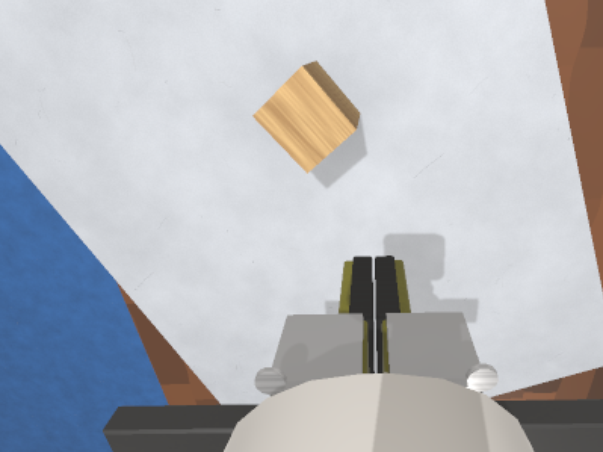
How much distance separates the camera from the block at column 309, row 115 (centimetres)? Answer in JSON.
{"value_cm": 18.4}
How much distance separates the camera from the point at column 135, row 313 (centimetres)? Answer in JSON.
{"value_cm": 31.8}
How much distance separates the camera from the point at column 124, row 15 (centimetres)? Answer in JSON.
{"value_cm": 22.8}
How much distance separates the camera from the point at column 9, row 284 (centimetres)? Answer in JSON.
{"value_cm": 163.3}
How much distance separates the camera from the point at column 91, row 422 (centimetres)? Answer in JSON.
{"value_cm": 192.4}
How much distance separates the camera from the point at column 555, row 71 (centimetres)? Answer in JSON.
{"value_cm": 19.4}
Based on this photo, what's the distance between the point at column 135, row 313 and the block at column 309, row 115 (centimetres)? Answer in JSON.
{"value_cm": 21.6}
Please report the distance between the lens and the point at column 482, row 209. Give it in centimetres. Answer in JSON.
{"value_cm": 23.3}
